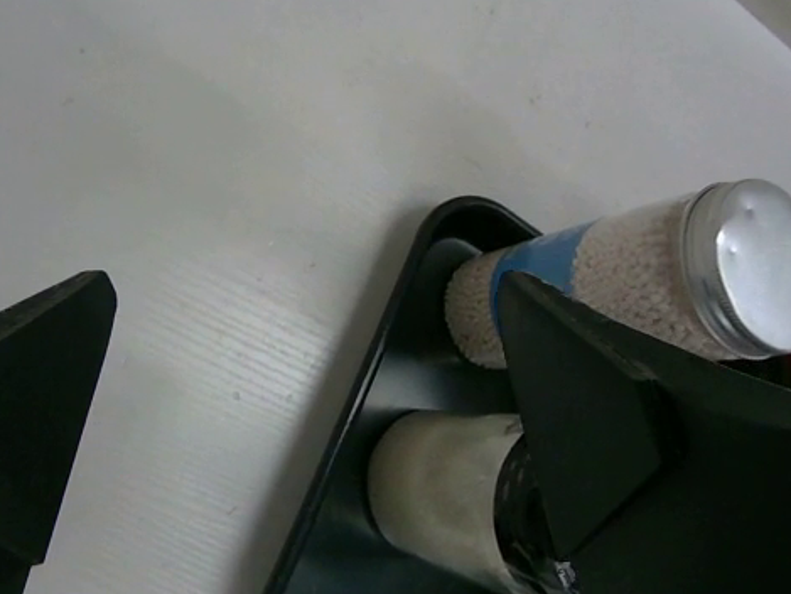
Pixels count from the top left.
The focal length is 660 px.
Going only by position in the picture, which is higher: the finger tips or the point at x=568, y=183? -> The point at x=568, y=183
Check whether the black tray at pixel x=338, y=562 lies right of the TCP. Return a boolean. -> True
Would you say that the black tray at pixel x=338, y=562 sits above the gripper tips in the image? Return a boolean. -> False
